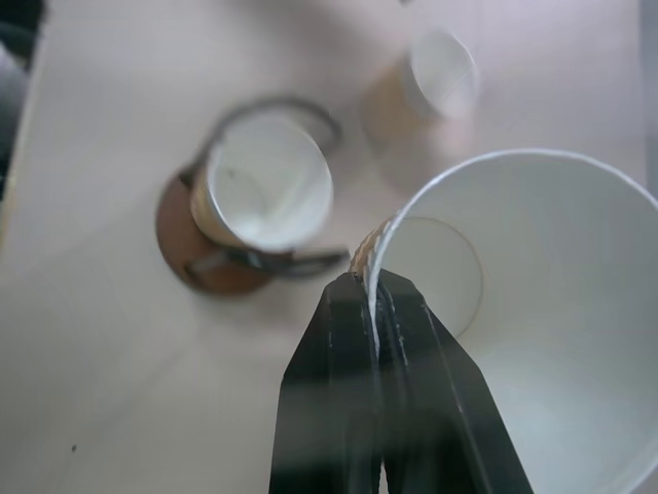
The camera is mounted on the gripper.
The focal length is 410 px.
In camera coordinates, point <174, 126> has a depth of 31.0cm.
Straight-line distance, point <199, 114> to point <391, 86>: 16.1cm.
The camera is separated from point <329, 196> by 26.6cm.
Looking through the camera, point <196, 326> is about 29.7cm away.
